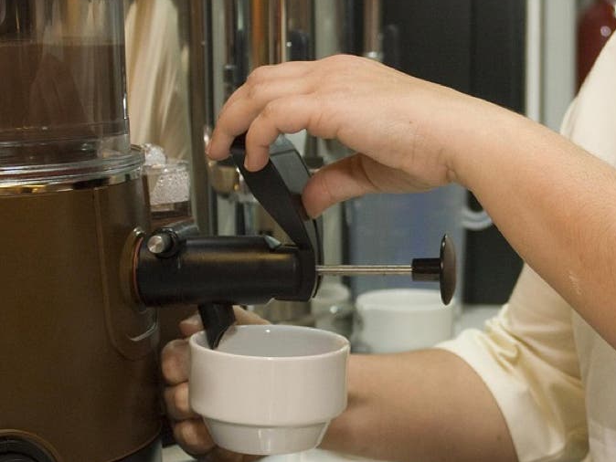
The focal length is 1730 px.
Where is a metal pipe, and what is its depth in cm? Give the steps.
Position in the image: (364, 270)
Edge pixels: (315, 270), (412, 270)
Span in the image = 412 − 315 = 97 px
Physical span ≈ 5.3 cm
Distance from the camera = focal length × physical span / span in the image = 1730 × 5.3 / 97 = 94.5 cm
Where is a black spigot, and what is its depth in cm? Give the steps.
Position in the image: (260, 254)
Edge pixels: (132, 266), (447, 237)
Span in the image = √((447 − 132)² + (266 − 237)²) = 316 px
Physical span ≈ 17.1 cm
Distance from the camera = focal length × physical span / span in the image = 1730 × 17.1 / 316 = 93.6 cm
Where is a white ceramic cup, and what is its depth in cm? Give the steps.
Position in the image: (270, 387)
Edge pixels: (189, 394), (346, 380)
Span in the image = √((346 − 189)² + (394 − 380)²) = 158 px
Physical span ≈ 8.5 cm
Distance from the camera = focal length × physical span / span in the image = 1730 × 8.5 / 158 = 93.1 cm
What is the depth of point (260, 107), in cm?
95.1
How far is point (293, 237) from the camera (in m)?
0.946
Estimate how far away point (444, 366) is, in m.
1.205
